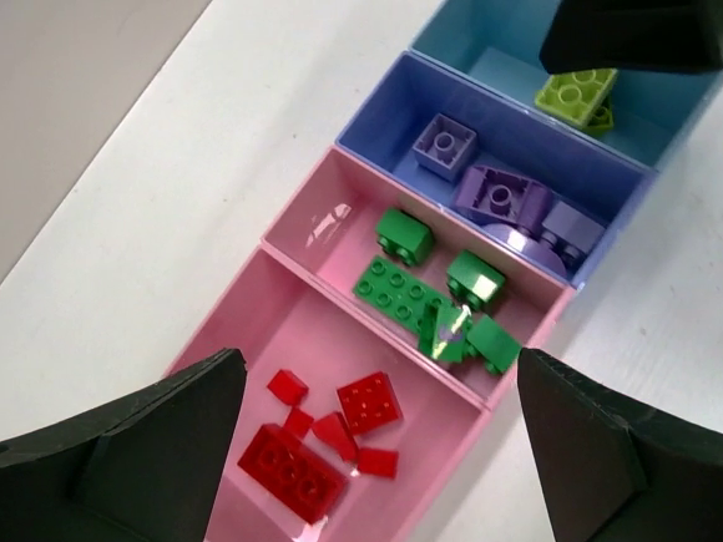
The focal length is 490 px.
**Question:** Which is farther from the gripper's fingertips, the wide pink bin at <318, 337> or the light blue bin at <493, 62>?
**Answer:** light blue bin

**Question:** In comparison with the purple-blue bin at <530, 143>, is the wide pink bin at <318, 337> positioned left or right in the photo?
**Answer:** left

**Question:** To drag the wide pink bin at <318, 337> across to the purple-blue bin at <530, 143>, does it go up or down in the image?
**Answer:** up

